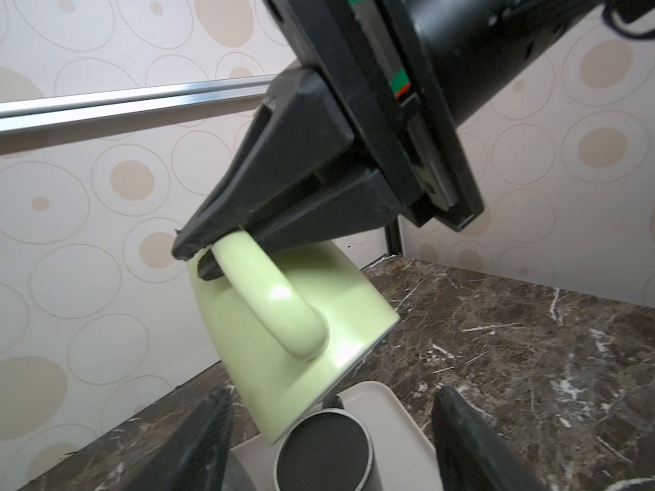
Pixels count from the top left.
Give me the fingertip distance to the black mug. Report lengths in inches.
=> 7.1 inches
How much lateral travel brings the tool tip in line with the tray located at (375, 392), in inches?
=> right 2.4 inches
